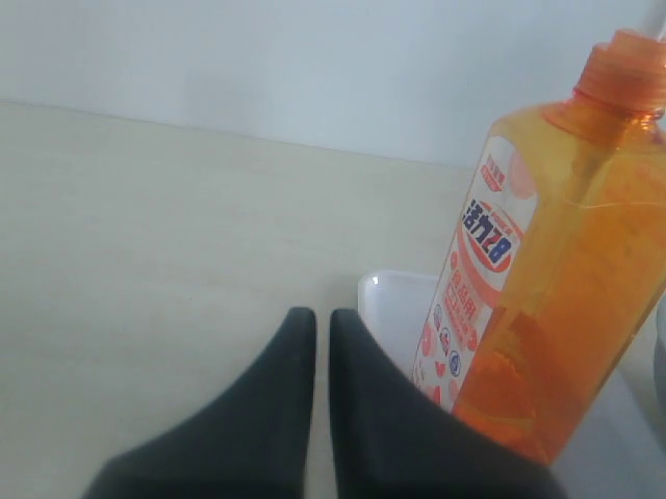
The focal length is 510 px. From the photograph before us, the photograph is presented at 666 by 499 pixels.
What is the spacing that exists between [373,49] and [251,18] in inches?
5.55

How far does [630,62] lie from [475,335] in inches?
5.56

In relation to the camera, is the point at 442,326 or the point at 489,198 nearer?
the point at 489,198

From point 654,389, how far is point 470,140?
36.7 cm

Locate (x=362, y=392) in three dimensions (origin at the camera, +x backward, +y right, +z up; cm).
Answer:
(-7.8, 0.5, -2.5)

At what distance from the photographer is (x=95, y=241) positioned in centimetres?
42.9

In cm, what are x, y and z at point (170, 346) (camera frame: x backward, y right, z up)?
(-35.0, -10.9, -8.2)

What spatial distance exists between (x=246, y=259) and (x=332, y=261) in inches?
3.04

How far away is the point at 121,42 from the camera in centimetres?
57.9

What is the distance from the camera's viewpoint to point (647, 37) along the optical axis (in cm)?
20.6

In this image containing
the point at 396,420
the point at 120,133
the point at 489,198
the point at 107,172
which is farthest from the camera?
the point at 120,133

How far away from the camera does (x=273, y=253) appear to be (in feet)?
1.502

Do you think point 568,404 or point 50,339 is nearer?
point 568,404

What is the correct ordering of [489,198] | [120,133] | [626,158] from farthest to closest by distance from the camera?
[120,133] → [489,198] → [626,158]

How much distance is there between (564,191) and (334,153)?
1.538 feet

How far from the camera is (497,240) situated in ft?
0.799

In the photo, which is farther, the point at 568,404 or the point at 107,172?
the point at 107,172

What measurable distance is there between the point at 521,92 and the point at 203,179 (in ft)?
1.293

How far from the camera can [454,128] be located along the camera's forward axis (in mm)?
653

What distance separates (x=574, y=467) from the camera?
321 mm

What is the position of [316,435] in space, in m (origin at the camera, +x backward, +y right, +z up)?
(-0.318, -0.009, -0.129)

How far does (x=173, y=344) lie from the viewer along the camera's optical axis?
35.2 centimetres

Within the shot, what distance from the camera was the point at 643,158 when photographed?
208mm
